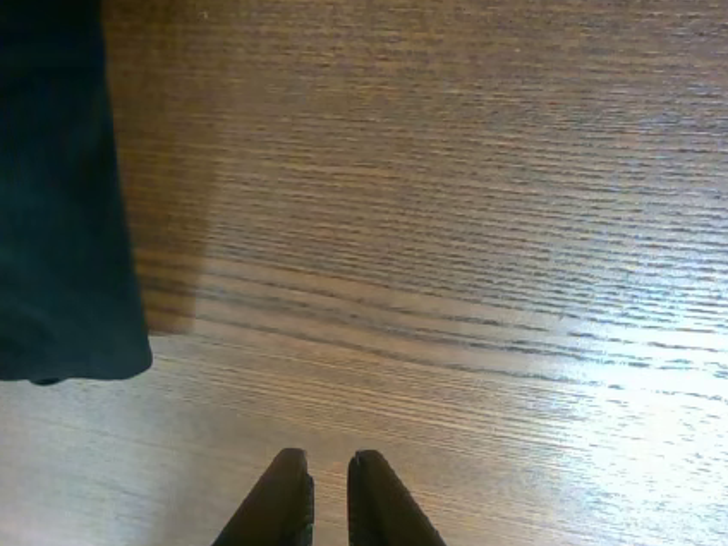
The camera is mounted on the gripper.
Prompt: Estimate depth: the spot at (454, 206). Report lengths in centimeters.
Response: 17.1 cm.

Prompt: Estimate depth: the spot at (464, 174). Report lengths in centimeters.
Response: 16.5 cm.

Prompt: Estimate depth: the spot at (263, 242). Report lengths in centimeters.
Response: 18.9 cm.

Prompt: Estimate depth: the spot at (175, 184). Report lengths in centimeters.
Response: 18.4 cm.

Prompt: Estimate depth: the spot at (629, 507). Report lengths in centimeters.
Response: 21.4 cm.

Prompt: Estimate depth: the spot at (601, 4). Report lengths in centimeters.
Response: 14.0 cm.

